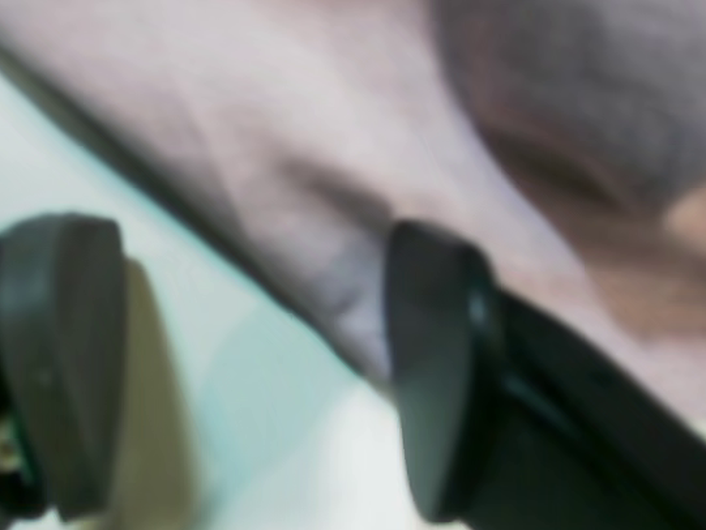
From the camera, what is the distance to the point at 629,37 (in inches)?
4.23

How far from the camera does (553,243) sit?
126 millimetres

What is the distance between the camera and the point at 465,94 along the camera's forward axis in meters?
0.122

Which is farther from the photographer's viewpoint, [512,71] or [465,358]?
[512,71]

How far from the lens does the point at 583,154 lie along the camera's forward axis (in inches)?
4.62

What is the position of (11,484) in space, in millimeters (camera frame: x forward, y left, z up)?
(83, 43, -28)

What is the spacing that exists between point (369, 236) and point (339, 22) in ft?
0.112

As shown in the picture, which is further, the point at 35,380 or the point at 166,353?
the point at 166,353

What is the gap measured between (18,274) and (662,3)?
9.0 centimetres

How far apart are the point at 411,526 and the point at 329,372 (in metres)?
0.030

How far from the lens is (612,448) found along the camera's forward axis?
0.230 feet

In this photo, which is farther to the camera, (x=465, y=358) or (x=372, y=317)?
(x=372, y=317)

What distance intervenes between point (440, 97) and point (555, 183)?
0.91 inches

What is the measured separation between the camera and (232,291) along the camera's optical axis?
116 mm

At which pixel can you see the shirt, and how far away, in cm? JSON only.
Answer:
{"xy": [264, 89], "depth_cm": 11.3}

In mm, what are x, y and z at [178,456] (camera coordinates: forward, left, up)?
(114, 29, -32)

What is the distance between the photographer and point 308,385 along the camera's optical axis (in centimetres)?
11.7

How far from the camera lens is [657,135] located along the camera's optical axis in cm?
11.1
